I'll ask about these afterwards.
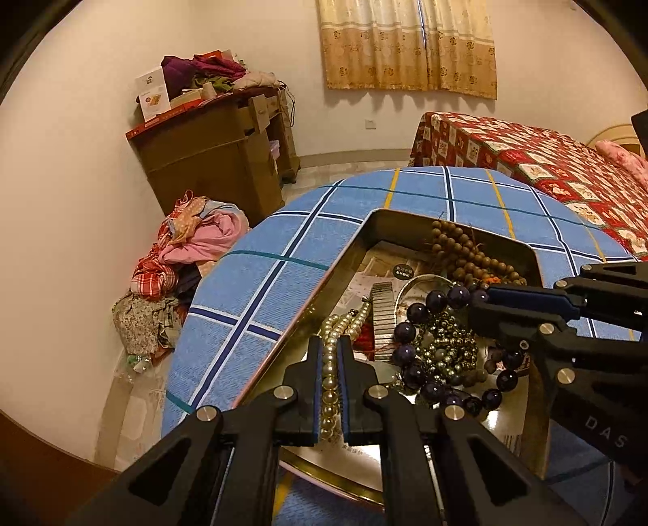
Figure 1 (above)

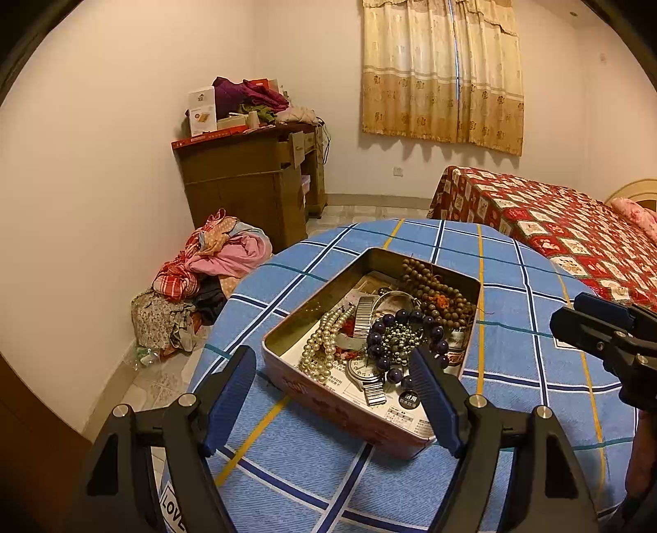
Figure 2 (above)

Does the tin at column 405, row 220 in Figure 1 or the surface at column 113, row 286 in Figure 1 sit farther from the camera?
The surface at column 113, row 286 in Figure 1 is more distant.
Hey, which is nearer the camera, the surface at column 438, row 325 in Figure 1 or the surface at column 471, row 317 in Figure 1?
I'd say the surface at column 471, row 317 in Figure 1.
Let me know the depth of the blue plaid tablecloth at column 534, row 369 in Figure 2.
Its depth is about 19.3 cm.
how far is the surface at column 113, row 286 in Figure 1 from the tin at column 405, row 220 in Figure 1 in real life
About 110.7 cm.
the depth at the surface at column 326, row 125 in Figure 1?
That's 183.1 cm.
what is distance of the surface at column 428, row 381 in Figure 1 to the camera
Around 12.7 cm.
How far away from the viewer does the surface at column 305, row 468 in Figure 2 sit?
I'd estimate 14.2 cm.
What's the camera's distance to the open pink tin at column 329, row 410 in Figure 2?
Somewhere near 16.6 cm.
